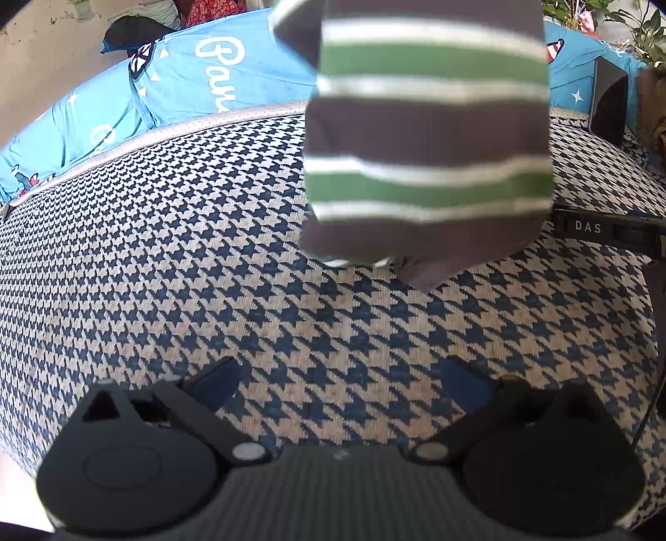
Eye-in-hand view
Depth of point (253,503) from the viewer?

roughly 44 mm

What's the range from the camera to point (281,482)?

roughly 50 mm

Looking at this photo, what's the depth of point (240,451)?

roughly 59 mm

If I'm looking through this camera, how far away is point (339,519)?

roughly 41 mm

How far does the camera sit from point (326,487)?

roughly 49 mm

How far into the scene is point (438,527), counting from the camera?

roughly 38 mm

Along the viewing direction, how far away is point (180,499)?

roughly 41 mm

